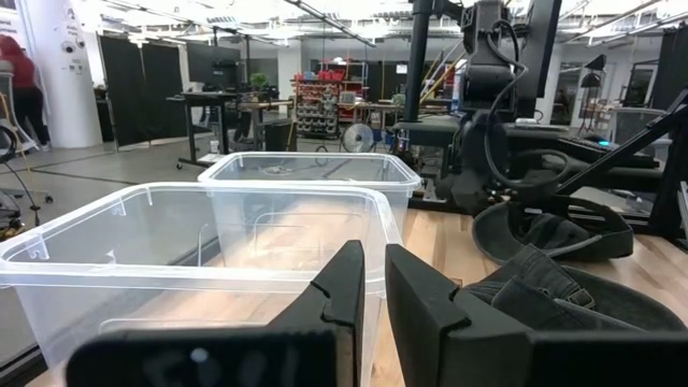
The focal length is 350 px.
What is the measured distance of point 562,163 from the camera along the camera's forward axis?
1.773 feet

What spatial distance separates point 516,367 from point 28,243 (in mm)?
302

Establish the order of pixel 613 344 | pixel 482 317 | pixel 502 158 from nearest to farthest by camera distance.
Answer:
1. pixel 613 344
2. pixel 482 317
3. pixel 502 158

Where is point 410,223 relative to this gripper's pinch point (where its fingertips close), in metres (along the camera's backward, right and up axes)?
(-0.539, 0.107, -0.030)

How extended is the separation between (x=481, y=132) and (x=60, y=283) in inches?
18.16

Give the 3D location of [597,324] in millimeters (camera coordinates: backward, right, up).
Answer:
(-296, 215, -109)

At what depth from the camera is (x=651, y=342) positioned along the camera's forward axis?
0.036 meters

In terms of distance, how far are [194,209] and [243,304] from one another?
19.7 cm

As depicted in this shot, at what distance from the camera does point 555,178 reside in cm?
51.3

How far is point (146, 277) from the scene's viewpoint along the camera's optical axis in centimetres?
18.8

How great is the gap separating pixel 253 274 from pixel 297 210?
186mm

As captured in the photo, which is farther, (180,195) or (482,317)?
(180,195)

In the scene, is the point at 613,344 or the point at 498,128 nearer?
the point at 613,344

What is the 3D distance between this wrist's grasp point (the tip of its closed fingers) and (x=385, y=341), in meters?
0.259

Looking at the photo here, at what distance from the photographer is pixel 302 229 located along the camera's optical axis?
15.07 inches

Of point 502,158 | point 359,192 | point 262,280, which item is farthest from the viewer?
point 502,158

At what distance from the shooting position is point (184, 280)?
0.617ft

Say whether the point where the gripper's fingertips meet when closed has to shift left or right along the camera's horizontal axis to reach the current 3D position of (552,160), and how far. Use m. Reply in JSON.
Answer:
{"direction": "right", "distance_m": 0.308}

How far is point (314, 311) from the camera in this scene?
0.211ft

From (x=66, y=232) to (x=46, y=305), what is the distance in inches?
2.51

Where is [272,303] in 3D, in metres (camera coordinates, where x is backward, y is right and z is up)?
(-0.209, -0.045, -0.064)

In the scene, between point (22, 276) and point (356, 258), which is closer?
point (356, 258)

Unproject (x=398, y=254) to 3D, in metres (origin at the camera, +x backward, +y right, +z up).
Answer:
(-0.096, 0.014, -0.016)

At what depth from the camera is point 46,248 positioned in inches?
9.52

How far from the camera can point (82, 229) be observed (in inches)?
10.66

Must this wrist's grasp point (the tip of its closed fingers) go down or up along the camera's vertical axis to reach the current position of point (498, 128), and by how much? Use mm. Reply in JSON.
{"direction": "up", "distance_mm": 111}

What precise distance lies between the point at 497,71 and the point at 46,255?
1.692ft
